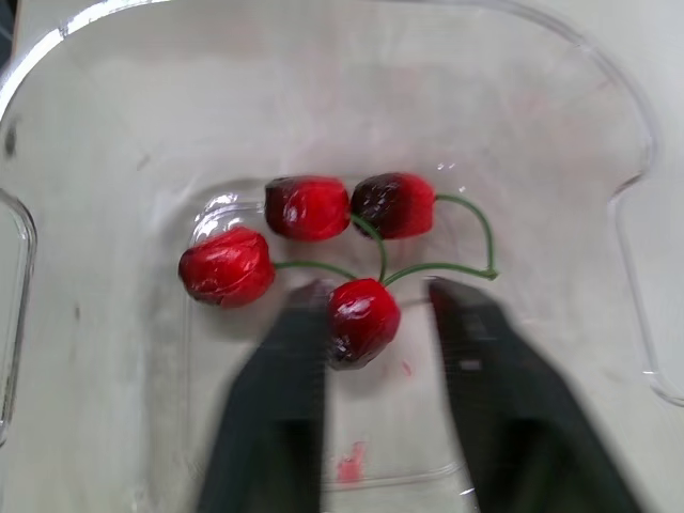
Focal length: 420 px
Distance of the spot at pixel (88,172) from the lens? It's roughly 17.1 centimeters from the lens.
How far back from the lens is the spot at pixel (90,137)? The depth is 17.5 centimeters.
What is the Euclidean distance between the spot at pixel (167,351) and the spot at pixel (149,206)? Around 5.8 centimeters, point to point.
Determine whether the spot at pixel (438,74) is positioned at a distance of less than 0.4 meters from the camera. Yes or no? yes
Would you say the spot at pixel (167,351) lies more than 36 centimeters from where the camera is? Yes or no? no
